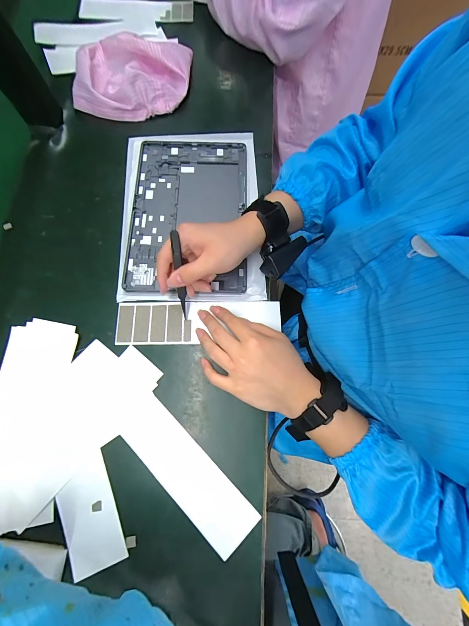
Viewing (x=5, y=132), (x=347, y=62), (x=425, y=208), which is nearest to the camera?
(x=425, y=208)

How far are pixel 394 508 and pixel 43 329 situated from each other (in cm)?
45.2

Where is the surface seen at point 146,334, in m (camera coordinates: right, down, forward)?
(-0.116, 0.029, 0.353)

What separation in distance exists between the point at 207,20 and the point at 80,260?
53.7 cm

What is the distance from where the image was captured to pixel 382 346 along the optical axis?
0.239 m

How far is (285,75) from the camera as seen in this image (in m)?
0.597

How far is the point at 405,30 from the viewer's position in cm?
85.1

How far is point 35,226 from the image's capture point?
396mm

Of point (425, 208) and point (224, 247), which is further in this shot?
point (224, 247)

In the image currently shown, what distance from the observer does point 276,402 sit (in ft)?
0.999

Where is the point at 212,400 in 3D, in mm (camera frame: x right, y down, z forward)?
(-27, 109, 330)

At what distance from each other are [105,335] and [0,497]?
0.669 ft

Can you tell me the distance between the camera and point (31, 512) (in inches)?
11.47

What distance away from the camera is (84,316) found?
35.6 centimetres

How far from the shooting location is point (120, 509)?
11.82 inches

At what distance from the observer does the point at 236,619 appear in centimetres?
27.6

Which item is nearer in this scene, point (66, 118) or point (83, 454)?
point (83, 454)

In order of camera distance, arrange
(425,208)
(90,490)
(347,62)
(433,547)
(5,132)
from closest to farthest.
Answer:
(425,208)
(433,547)
(90,490)
(5,132)
(347,62)

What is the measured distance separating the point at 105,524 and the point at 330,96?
81.7 cm

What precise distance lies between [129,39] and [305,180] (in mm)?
418

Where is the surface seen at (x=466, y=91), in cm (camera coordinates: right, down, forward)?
(15.4, -14.7, 17.7)

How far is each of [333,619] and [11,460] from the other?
52.1cm

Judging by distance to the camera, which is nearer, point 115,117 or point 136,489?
point 136,489
